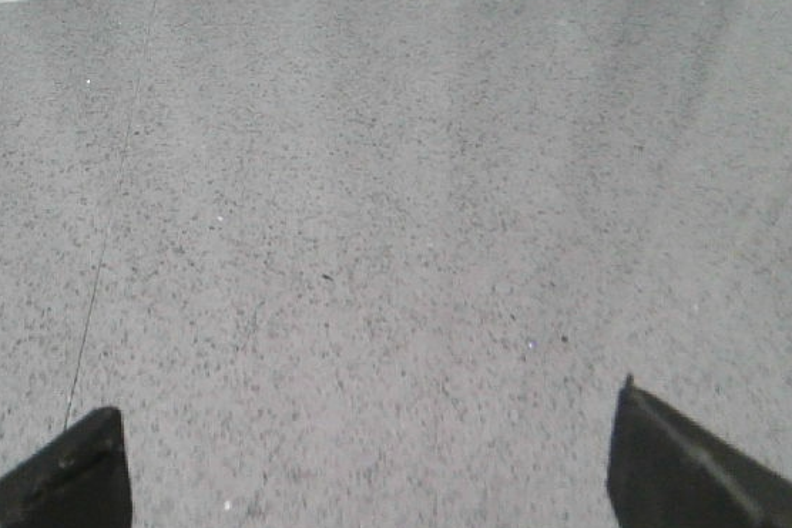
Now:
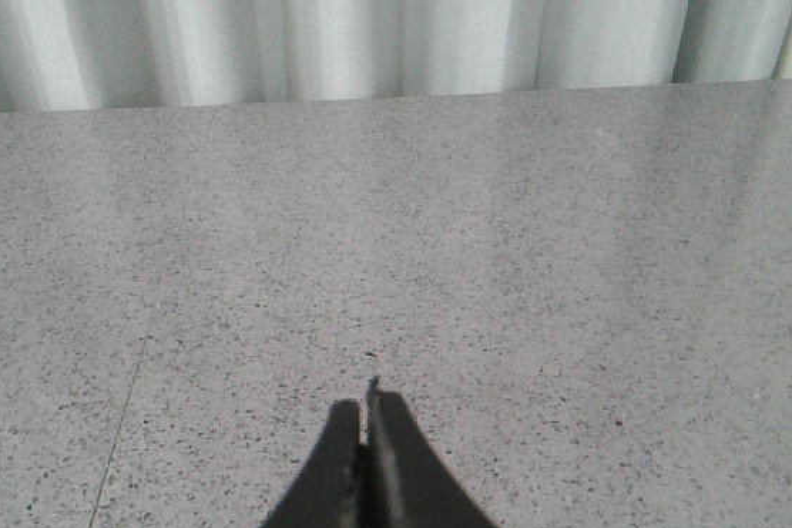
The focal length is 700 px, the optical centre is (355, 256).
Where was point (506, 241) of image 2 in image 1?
[463, 151]
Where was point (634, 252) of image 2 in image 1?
[589, 160]
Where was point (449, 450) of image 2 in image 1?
[403, 372]
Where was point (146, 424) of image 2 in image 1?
[105, 357]
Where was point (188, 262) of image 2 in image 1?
[137, 181]
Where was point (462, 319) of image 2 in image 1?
[417, 237]
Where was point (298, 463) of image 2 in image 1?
[258, 390]
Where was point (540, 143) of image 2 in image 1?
[500, 37]
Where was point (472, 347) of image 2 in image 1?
[427, 267]
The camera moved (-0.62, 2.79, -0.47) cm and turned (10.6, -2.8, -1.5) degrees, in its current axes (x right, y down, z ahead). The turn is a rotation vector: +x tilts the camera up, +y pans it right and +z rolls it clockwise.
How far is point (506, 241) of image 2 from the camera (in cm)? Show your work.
In image 1: (463, 151)
Lens distortion: small
Without the rotation = (463, 151) rotated by (-10.6, 2.8, 1.5) degrees = (498, 284)
Disparity in y = 284 - 241 = 43 px
Pixels from centre = 284 - 256 = 28 px
Depth = (focal length * move down - pixels from centre * move ahead) / disparity = (700 * 2.79 - 28 * (-0.47)) / 43 = (1953 - (-13.16)) / 43 = 1966.16 / 43 = 45.7 cm
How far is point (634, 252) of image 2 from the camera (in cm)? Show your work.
In image 1: (589, 160)
Lens distortion: small
Without the rotation = (589, 160) rotated by (-10.6, 2.8, 1.5) degrees = (627, 296)
Disparity in y = 296 - 252 = 44 px
Pixels from centre = 296 - 256 = 40 px
Depth = (focal length * move down - pixels from centre * move ahead) / disparity = (700 * 2.79 - 40 * (-0.47)) / 44 = (1953 - (-18.8)) / 44 = 1971.8 / 44 = 44.8 cm
